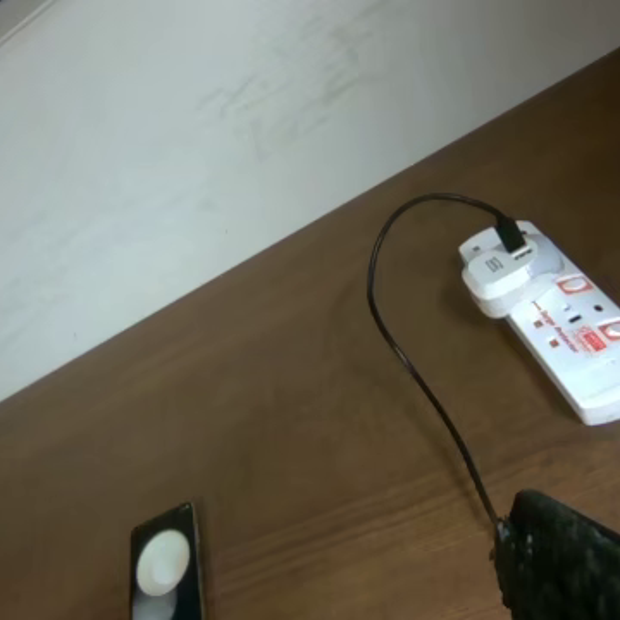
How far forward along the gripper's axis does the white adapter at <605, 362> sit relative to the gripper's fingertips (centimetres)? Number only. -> 26
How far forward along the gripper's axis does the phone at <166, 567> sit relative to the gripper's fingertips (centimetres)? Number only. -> 27
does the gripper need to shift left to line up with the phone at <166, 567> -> yes
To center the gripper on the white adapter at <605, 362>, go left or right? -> right
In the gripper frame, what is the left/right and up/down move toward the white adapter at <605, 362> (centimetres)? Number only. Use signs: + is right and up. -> (24, -12)
